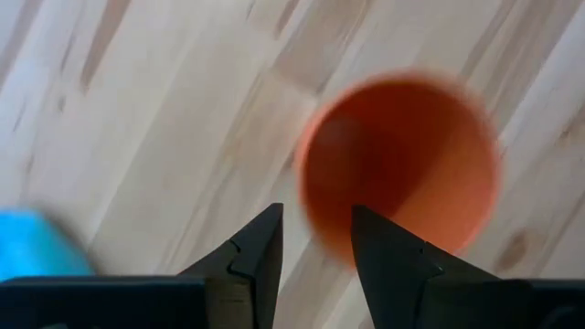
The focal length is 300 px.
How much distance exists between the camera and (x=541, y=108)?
0.223m

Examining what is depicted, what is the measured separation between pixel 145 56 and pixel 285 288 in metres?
0.190

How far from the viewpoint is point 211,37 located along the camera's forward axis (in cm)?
19.4

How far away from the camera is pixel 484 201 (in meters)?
0.117

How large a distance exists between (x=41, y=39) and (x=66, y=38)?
14mm

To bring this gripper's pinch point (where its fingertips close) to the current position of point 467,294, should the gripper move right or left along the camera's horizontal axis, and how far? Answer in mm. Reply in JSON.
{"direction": "right", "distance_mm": 17}

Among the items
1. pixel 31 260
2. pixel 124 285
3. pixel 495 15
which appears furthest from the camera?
pixel 495 15

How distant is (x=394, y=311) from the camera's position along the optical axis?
7.1cm

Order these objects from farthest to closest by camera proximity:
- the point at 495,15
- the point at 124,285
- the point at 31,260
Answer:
the point at 495,15 → the point at 31,260 → the point at 124,285

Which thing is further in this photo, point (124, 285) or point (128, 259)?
point (128, 259)

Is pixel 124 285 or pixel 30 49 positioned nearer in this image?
pixel 124 285

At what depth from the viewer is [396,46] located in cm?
20.7

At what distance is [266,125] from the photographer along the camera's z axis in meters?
0.205

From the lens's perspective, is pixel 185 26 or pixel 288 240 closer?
pixel 185 26

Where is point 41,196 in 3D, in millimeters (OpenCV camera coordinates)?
(-170, 20, 197)

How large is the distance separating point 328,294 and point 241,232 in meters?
0.173

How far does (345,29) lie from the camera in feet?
0.662

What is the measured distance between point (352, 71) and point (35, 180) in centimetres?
22.6

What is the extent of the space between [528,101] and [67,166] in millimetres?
334

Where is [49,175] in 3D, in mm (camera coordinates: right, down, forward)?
(-163, 5, 195)

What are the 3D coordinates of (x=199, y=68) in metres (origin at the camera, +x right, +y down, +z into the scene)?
(-0.063, -0.065, 0.196)

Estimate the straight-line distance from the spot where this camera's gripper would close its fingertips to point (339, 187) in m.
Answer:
0.098

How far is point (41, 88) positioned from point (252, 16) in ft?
0.469

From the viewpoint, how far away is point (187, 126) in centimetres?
20.0

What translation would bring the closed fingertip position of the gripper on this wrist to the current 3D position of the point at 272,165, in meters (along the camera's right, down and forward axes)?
(-0.025, -0.020, 0.100)

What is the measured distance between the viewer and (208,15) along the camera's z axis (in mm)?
192

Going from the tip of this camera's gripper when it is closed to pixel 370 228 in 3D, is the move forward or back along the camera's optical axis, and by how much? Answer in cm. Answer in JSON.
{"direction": "back", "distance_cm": 2.4}
